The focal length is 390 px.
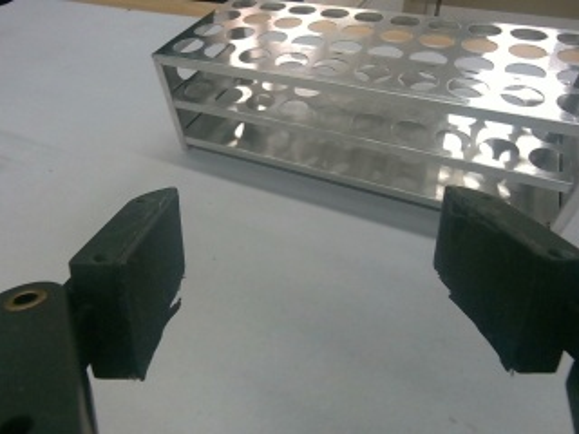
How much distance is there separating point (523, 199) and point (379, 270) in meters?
0.083

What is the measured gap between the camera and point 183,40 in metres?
0.243

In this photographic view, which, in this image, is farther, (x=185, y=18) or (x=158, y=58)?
(x=185, y=18)

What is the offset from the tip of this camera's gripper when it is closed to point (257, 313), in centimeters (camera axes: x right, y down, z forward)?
(-2.2, 4.1, 7.9)

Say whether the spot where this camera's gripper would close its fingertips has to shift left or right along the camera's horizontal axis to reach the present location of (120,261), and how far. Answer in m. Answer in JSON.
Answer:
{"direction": "left", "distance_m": 0.036}

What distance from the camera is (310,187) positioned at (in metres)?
0.253

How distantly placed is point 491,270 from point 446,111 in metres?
0.124

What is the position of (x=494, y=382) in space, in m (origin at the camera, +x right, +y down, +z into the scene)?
(0.085, 0.069, 0.164)

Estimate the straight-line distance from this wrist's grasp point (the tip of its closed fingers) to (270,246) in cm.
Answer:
11.0

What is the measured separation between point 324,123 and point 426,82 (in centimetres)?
5.7

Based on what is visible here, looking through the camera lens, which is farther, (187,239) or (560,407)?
(187,239)

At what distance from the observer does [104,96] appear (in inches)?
13.83

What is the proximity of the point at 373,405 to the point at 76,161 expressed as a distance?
0.258m

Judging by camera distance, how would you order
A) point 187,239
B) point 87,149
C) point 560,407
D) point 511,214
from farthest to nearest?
point 87,149 > point 187,239 > point 560,407 > point 511,214

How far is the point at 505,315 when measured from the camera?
0.078 meters

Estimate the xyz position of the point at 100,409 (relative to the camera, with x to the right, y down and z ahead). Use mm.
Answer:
(-79, 81, 163)

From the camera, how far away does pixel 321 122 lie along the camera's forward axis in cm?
22.5

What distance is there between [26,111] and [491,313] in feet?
1.297

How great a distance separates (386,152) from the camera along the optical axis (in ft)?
0.700

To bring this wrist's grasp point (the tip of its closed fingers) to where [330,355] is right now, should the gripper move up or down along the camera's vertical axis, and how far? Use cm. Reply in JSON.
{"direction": "down", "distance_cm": 5.5}

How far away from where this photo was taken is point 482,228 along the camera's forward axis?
8.3 centimetres

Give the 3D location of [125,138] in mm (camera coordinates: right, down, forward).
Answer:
(-128, -62, 304)

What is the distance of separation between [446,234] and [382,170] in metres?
0.141

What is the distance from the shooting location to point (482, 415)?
6.13 inches

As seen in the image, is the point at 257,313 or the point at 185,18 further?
the point at 185,18

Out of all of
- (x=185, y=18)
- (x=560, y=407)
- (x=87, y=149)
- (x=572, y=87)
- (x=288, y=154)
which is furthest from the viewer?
(x=185, y=18)

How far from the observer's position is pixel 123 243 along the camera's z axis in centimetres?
7.3
